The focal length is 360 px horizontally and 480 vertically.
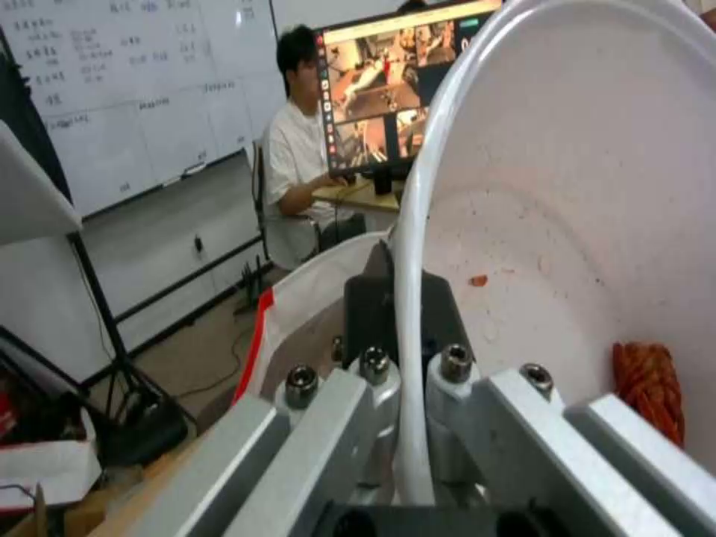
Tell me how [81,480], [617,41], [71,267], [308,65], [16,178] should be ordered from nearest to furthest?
1. [617,41]
2. [16,178]
3. [81,480]
4. [308,65]
5. [71,267]

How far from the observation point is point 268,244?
2.02m

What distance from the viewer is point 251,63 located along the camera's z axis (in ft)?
9.36

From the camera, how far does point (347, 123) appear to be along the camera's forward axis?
124.0 cm

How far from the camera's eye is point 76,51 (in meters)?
2.06

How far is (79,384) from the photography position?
244.3 centimetres

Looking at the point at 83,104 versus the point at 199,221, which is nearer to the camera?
the point at 83,104

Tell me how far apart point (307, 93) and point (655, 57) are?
6.151 ft

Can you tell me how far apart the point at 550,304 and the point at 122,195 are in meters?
2.66

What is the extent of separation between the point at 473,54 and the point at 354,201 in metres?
1.28

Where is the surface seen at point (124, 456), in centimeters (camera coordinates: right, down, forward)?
(-107.6, 65.0, 167.3)

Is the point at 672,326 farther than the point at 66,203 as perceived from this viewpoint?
No

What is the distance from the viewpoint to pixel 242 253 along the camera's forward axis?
3.13m

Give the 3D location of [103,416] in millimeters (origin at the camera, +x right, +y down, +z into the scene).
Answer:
(-1336, 581, 1899)

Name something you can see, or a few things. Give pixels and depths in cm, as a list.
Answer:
- bowl [559,223]: 22.4 cm

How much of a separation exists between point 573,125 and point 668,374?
116 millimetres

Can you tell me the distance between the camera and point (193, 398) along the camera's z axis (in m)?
2.20

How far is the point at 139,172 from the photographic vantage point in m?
2.36
